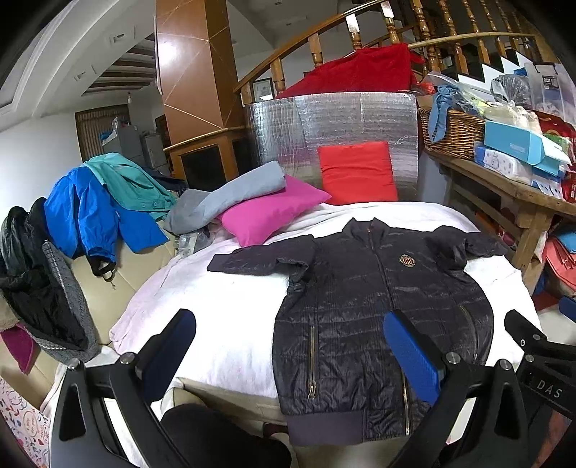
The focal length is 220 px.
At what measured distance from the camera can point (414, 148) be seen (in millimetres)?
1025

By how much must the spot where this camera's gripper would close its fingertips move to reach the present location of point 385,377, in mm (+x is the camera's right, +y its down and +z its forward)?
(168, 189, 177)

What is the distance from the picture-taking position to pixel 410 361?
0.251ft

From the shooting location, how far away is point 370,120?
3.392ft

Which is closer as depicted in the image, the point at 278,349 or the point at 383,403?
the point at 383,403

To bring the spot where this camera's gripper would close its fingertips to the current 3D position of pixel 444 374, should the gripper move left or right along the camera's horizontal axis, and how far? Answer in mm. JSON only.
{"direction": "right", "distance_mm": 59}

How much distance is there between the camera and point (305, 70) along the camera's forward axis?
10.314ft

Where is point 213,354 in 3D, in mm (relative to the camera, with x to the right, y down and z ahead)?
(-165, 237, 429)

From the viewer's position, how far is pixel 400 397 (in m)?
0.27

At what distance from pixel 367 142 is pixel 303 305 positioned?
104.9 cm

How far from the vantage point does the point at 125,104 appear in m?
2.86

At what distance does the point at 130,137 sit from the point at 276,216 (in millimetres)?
4342

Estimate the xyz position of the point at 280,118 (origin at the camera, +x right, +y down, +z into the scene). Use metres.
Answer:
(-0.043, -0.742, 1.120)

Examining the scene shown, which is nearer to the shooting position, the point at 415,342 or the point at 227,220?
the point at 415,342

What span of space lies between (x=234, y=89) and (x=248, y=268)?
1153mm

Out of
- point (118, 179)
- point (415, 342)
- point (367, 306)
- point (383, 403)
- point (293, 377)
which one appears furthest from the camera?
point (118, 179)

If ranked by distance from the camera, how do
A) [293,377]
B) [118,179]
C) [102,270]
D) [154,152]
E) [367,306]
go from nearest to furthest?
[293,377] < [367,306] < [102,270] < [118,179] < [154,152]

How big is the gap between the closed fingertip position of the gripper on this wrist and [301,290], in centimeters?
40.1

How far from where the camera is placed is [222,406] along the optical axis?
0.46m

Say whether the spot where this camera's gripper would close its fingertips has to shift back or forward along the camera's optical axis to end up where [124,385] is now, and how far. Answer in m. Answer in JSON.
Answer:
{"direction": "back", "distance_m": 0.082}

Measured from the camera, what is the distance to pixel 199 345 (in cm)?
44.7

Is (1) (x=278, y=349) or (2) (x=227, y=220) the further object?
(2) (x=227, y=220)

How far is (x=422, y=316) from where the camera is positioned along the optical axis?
39.5 centimetres

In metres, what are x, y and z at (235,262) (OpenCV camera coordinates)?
(-0.160, 0.045, 0.658)

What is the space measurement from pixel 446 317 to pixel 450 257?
0.660 feet

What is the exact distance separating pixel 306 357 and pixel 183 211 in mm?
774

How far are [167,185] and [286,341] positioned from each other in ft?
3.28
